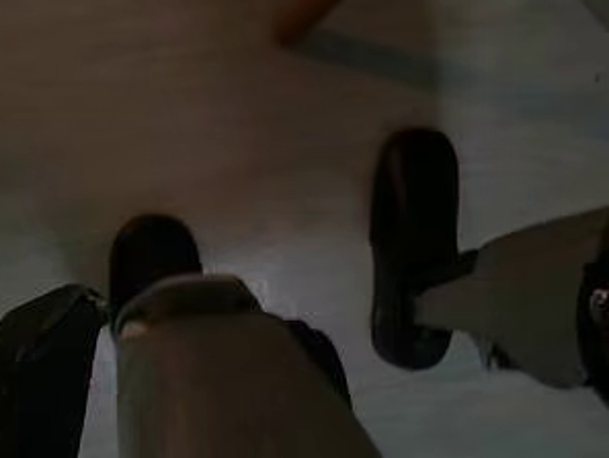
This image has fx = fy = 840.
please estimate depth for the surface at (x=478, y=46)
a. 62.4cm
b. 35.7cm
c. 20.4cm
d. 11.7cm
a. 62.4cm
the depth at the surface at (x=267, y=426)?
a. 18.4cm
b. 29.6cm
a. 18.4cm
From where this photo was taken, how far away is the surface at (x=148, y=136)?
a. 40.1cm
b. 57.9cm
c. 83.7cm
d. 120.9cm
b. 57.9cm
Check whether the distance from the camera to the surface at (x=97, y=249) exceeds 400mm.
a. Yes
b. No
a. Yes
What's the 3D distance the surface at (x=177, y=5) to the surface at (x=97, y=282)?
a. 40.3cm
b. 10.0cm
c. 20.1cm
c. 20.1cm
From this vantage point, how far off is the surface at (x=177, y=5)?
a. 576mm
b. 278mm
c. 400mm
a. 576mm
